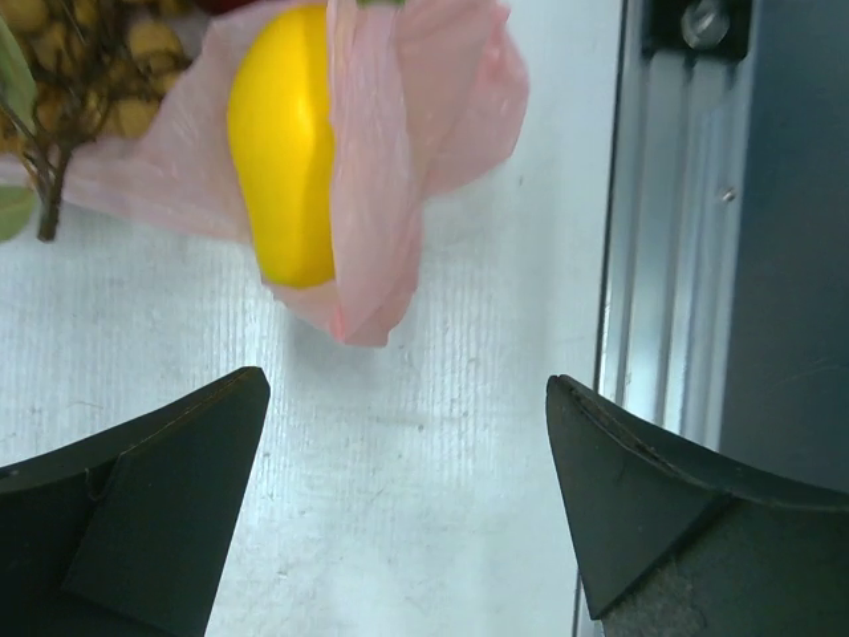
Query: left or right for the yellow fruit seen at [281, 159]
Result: left
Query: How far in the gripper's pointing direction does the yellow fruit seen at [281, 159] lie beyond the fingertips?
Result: approx. 9.6 centimetres
